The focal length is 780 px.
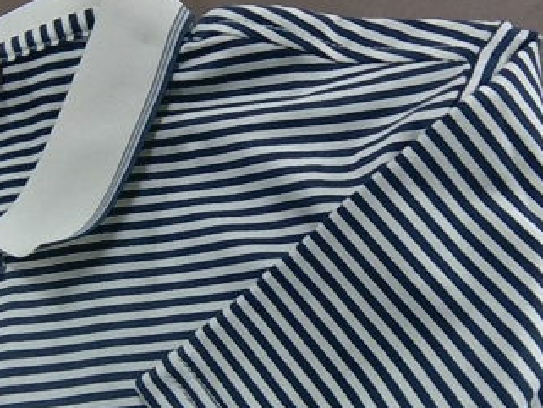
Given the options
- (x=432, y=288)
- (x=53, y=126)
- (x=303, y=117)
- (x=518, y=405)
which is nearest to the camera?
(x=518, y=405)

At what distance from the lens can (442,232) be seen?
254 millimetres

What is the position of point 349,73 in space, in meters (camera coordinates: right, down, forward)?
(0.028, -0.047, 0.288)

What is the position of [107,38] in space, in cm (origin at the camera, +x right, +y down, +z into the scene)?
(-6.5, -6.5, 31.3)

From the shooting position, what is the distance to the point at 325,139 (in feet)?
0.923

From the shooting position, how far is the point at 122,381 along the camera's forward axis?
0.277 m

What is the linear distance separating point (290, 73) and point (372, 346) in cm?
10.7

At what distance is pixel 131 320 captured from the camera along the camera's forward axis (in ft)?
0.931

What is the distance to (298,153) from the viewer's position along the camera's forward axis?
0.922 feet

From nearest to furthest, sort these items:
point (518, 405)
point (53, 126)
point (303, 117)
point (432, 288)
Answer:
point (518, 405) < point (432, 288) < point (303, 117) < point (53, 126)

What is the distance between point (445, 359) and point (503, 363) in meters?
0.018

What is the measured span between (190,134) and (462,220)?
106 millimetres

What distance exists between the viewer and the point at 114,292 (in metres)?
0.289

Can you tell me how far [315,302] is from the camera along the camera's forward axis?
0.863 feet

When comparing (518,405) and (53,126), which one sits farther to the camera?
(53,126)

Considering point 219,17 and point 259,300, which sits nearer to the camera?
point 259,300

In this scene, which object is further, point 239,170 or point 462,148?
point 239,170

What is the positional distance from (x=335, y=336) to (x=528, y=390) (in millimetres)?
64

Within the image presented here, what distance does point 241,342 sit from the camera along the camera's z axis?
0.875 ft

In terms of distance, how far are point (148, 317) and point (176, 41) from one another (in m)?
0.106

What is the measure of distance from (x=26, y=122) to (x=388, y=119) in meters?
0.149

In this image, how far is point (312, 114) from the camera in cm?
28.3

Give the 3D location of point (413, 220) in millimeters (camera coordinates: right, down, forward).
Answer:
(46, 6, 256)
